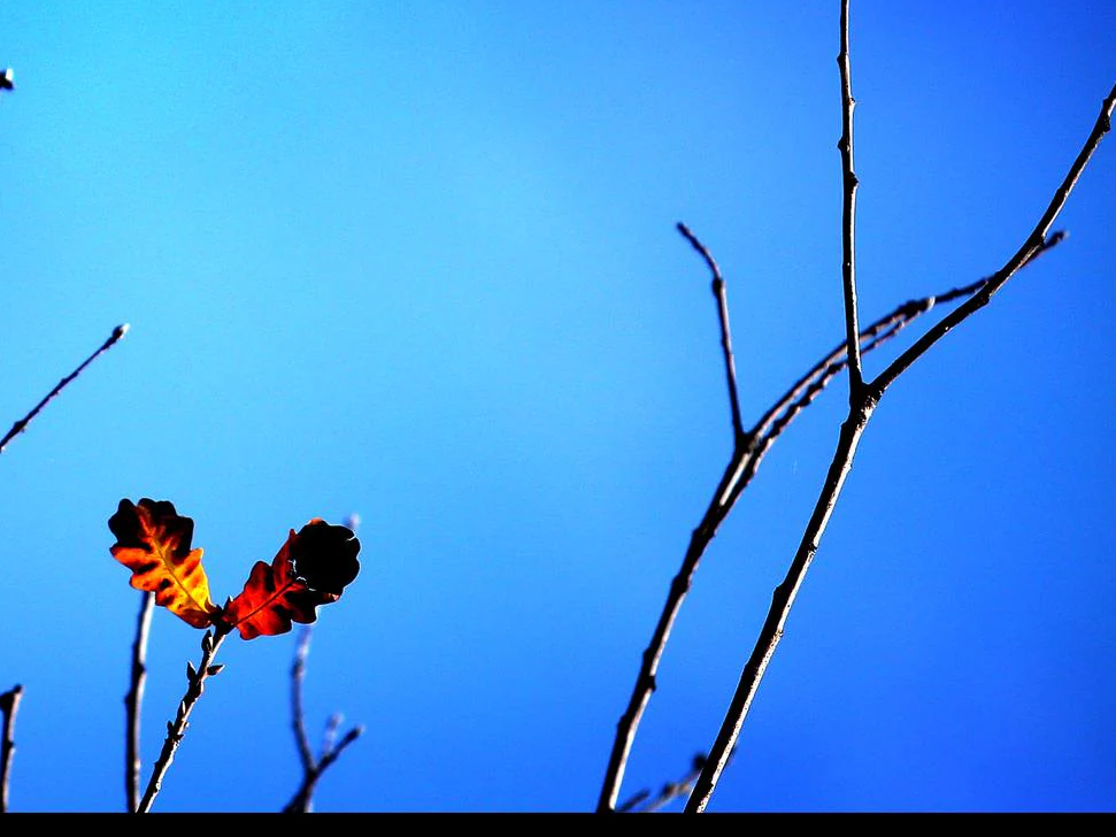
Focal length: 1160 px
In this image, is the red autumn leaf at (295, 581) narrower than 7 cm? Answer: yes
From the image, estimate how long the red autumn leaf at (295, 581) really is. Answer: around 7.1 cm
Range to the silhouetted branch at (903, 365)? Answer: around 49.0 cm
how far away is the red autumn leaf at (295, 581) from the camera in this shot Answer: around 54.8 cm
